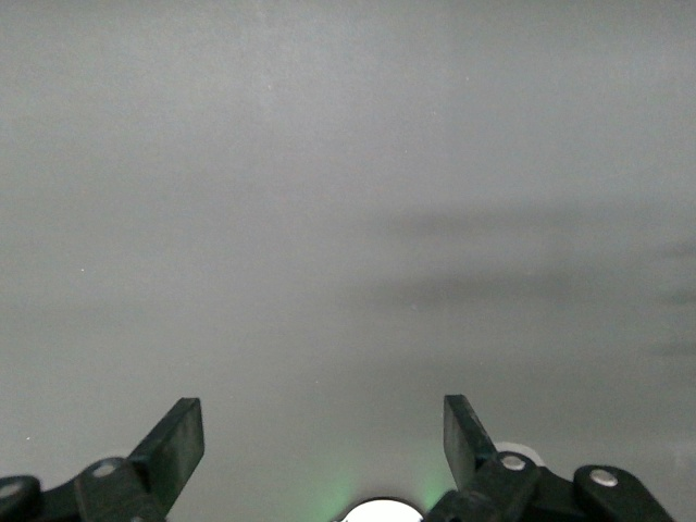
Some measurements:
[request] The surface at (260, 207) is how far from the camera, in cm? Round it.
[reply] Its depth is about 54 centimetres.
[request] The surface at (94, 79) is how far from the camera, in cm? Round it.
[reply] Its depth is about 49 centimetres.
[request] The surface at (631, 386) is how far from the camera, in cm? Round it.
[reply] Its depth is about 60 centimetres.
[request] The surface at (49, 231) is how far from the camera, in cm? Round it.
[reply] Its depth is about 56 centimetres.
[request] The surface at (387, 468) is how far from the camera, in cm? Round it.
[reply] Its depth is about 66 centimetres.
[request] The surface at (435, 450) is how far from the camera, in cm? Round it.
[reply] Its depth is about 65 centimetres.
